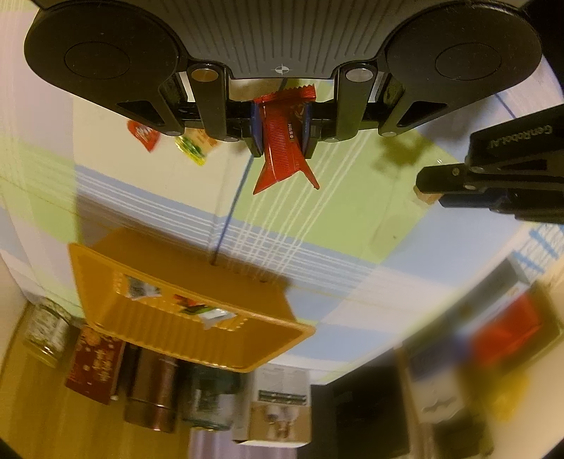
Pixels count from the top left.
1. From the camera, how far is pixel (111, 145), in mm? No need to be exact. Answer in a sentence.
Seen from the camera, pixel (111, 145) lies at a depth of 195 millimeters.
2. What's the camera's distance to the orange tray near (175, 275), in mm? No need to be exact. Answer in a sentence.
The distance from the camera to the orange tray near (175, 275) comes out to 240 millimeters.
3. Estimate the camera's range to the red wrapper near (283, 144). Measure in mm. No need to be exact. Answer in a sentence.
From the lens, the red wrapper near (283, 144) is about 132 millimeters away.
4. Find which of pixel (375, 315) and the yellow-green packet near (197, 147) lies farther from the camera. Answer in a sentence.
In terms of distance to the camera, between pixel (375, 315) and the yellow-green packet near (197, 147) the larger belongs to pixel (375, 315).
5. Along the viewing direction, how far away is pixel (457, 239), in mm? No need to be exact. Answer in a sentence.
Pixel (457, 239) has a depth from the camera of 265 millimeters.
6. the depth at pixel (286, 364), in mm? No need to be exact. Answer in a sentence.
The depth of pixel (286, 364) is 508 millimeters.
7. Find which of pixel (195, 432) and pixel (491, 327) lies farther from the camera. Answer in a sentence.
Comparing pixel (491, 327) and pixel (195, 432), the more distant object is pixel (491, 327).
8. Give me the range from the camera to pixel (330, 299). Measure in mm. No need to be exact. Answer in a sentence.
The z-distance from the camera to pixel (330, 299) is 337 millimeters.
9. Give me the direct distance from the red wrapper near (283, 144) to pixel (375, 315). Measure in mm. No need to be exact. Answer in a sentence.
From the red wrapper near (283, 144) to pixel (375, 315) it is 337 millimeters.
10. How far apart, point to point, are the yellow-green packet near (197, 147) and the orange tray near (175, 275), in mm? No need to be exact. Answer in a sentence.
The yellow-green packet near (197, 147) and the orange tray near (175, 275) sit about 127 millimeters from each other.
